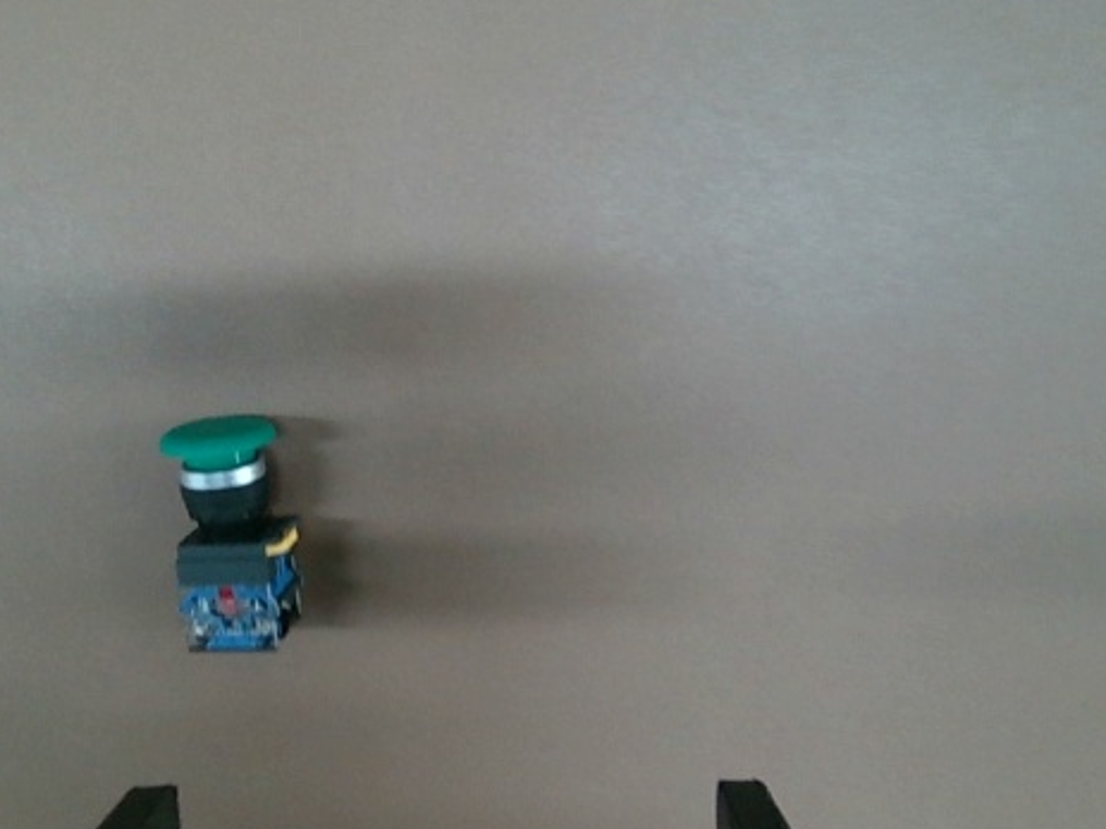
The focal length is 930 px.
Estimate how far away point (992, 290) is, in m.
0.299
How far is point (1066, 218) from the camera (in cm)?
29.2
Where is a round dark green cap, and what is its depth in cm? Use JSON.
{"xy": [213, 443], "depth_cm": 30.4}
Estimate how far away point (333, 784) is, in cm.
36.0
